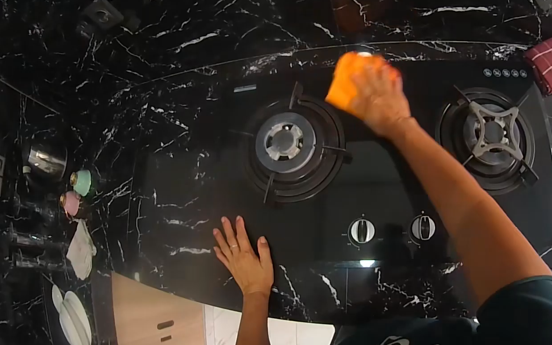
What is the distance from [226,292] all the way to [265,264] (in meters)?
0.134

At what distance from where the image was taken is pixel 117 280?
85.8cm

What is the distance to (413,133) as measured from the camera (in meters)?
0.392

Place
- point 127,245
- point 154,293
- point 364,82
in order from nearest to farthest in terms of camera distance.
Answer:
point 364,82, point 127,245, point 154,293

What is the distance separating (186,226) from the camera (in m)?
0.622

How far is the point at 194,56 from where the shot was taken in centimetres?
72.6

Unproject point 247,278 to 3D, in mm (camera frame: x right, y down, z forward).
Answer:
(-60, 202, 497)

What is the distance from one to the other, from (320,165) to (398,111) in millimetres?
179

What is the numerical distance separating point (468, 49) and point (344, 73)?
0.304 meters

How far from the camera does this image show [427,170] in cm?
33.8

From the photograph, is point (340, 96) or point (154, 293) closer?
point (340, 96)

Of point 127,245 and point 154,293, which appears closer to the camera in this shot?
point 127,245

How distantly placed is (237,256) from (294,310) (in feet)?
0.498

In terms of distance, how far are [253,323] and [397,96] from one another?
494mm

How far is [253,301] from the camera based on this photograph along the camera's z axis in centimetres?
46.5

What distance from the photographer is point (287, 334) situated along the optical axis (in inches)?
51.13

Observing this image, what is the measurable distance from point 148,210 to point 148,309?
62.4 cm

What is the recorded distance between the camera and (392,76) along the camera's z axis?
0.497m

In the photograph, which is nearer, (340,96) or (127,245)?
(340,96)

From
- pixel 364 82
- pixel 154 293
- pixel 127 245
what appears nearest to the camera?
pixel 364 82

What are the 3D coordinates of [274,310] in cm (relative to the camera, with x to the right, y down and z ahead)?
(-1.3, 27.8, 50.7)

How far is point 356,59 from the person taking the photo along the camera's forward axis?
533mm

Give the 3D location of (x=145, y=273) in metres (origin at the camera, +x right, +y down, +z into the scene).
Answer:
(-0.361, 0.272, 0.646)
